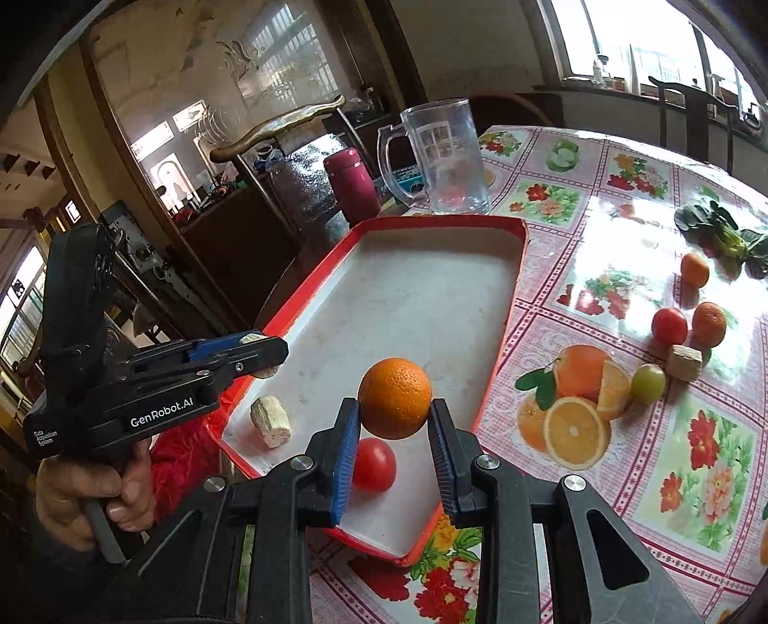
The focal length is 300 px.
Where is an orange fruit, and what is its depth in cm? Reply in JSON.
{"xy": [396, 390], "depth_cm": 10.9}
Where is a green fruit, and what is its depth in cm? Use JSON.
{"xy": [643, 386], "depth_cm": 13.1}
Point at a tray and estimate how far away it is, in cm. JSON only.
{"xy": [425, 289], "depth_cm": 27.6}
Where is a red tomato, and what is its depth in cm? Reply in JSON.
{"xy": [374, 473], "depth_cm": 15.0}
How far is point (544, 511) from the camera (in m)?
0.060
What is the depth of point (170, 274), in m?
0.903
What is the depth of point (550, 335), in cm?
20.1
